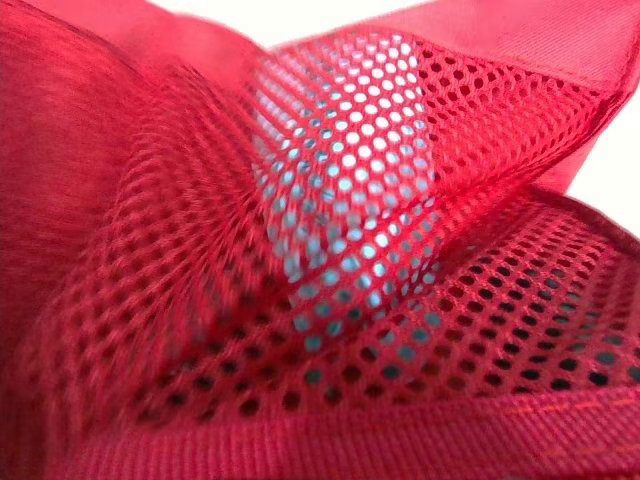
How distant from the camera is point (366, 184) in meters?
0.081

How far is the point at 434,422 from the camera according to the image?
0.203 feet

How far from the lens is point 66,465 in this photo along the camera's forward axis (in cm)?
6.5

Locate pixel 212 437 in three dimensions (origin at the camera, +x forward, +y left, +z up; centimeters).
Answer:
(6.4, 1.8, -3.3)

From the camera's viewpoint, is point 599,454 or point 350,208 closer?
point 599,454

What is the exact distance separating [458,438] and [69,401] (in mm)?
69

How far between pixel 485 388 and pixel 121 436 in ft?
0.203

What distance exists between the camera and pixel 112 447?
6.4 cm

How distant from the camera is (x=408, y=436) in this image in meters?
0.062

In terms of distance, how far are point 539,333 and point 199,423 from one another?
0.202 feet

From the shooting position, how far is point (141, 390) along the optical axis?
0.237 feet

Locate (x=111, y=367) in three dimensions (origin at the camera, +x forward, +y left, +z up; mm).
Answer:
(75, 41, -25)

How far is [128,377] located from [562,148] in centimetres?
11.8

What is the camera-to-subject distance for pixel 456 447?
0.059 m

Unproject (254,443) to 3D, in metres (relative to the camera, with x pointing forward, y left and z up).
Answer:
(0.063, 0.011, -0.033)

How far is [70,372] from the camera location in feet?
0.244

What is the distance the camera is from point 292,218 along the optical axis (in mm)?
80

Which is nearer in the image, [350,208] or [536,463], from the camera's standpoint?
[536,463]

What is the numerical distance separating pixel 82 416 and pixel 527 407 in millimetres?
77
